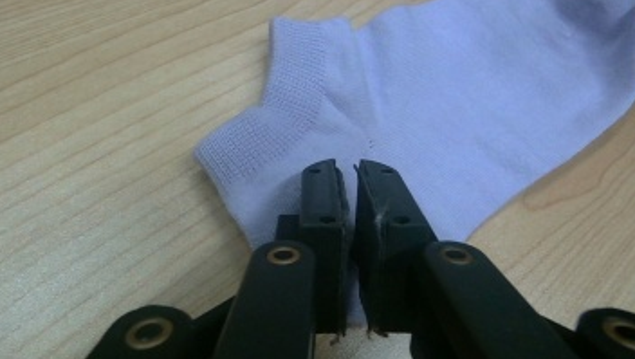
Prompt: Which one is closer up, the surface at column 457, row 4 or the surface at column 520, row 150?
Response: The surface at column 520, row 150.

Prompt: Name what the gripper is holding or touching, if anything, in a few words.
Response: A pale lilac sock

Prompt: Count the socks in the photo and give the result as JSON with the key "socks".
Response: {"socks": 1}

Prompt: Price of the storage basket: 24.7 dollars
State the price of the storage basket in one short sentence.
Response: The storage basket costs 24.7 dollars.

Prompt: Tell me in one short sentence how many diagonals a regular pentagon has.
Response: A regular pentagon has five diagonals.

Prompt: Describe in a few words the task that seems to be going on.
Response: Picking up or handling a sock

